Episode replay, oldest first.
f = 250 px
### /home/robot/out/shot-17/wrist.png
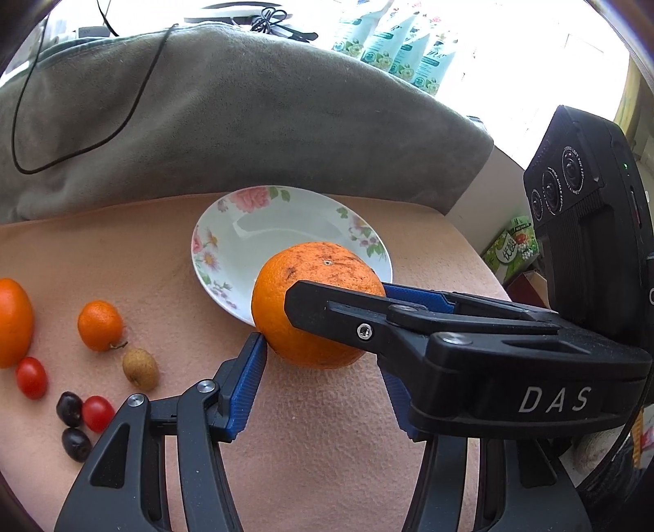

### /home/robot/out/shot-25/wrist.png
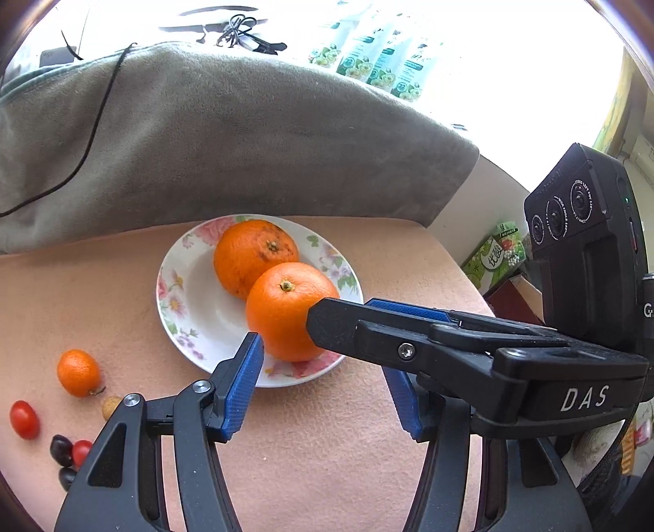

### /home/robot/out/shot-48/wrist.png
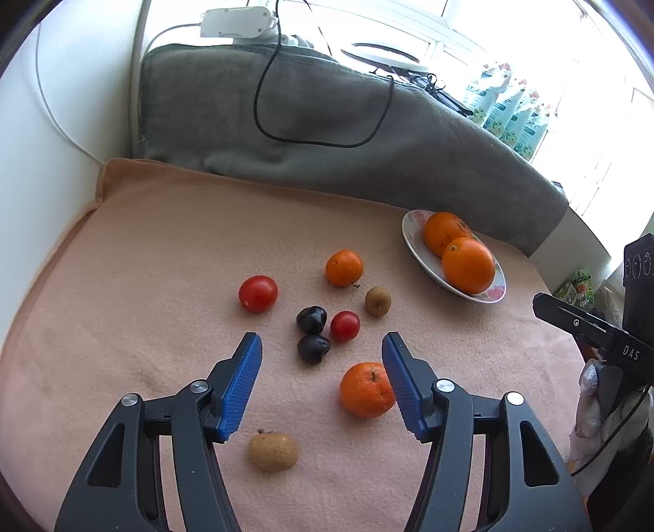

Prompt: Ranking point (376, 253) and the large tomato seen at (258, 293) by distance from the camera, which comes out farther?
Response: Point (376, 253)

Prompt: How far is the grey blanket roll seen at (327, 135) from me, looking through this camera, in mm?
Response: 285 millimeters

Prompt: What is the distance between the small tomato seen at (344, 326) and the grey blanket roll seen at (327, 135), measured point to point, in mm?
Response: 233 millimeters

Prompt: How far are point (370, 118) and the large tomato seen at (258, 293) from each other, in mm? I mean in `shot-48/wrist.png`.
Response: 251 millimeters

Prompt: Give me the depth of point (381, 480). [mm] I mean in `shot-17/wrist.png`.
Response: 124 millimeters

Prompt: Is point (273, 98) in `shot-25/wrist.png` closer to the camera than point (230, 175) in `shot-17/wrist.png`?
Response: Yes

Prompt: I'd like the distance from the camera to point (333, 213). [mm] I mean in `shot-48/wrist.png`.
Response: 333 millimeters

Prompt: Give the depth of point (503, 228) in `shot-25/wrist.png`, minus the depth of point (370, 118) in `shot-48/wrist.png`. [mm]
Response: 325 millimeters

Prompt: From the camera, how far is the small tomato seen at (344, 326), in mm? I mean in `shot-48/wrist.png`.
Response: 198 millimeters

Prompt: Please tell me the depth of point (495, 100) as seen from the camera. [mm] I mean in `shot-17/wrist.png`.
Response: 1001 millimeters

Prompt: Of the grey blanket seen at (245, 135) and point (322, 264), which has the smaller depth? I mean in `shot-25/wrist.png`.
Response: The grey blanket seen at (245, 135)

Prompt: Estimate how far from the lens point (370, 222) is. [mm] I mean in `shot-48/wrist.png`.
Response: 341 millimeters

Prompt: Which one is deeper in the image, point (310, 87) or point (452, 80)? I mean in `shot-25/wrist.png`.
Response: Point (452, 80)

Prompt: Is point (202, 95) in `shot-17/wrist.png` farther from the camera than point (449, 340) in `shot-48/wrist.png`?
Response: No

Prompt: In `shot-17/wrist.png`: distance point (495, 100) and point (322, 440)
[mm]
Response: 1816 millimeters

